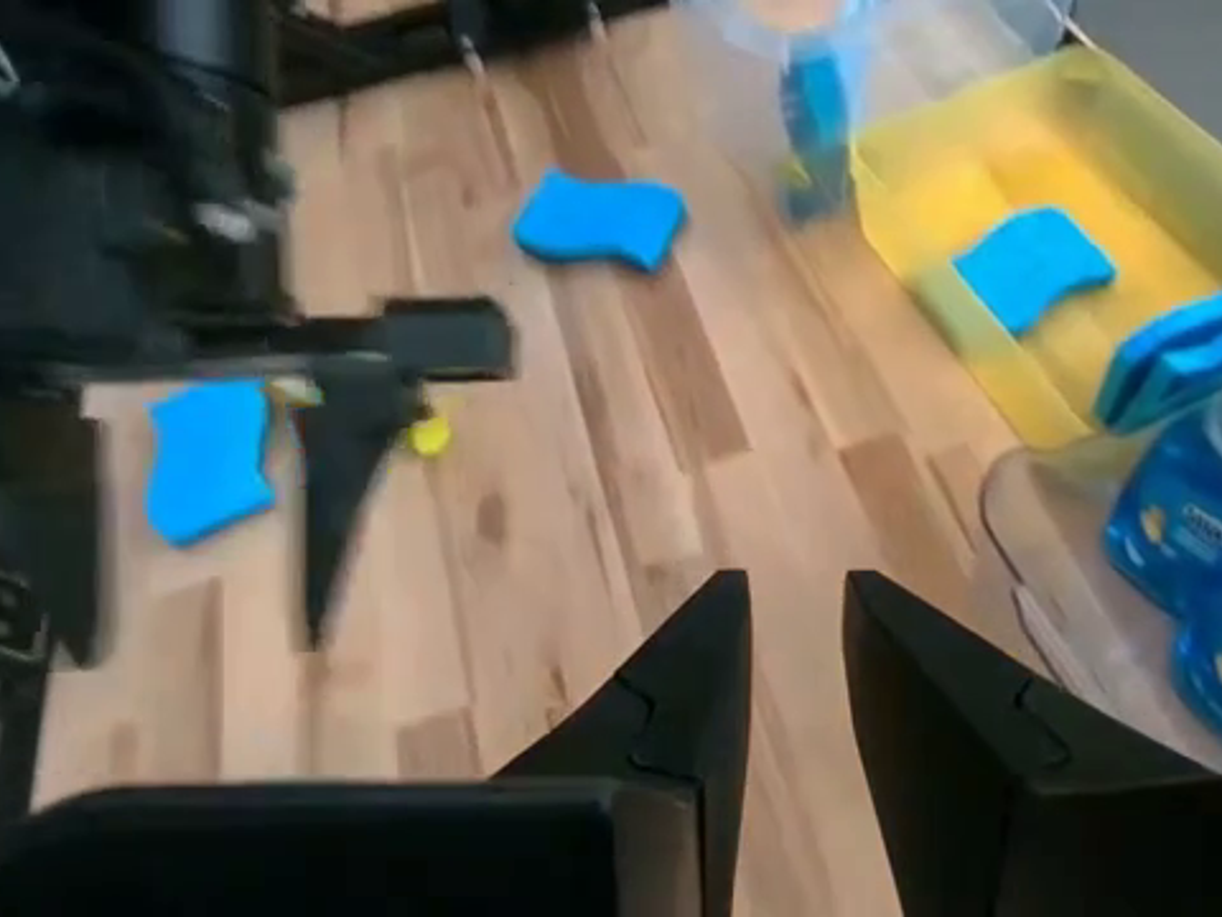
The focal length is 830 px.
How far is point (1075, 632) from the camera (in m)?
0.403
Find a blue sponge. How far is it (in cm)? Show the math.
Position in the image: (207, 482)
Edges: (153, 467), (262, 459)
Size in pixels = sqrt((262 - 153)^2 + (467 - 459)^2) = 109 px
Real size: about 6.7 cm
Depth = focal length * real size / size in pixels = 830 * 6.7 / 109 = 51.0 cm
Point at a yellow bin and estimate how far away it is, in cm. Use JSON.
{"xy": [1055, 136], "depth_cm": 57.0}
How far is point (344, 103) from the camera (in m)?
0.686
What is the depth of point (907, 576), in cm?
42.7
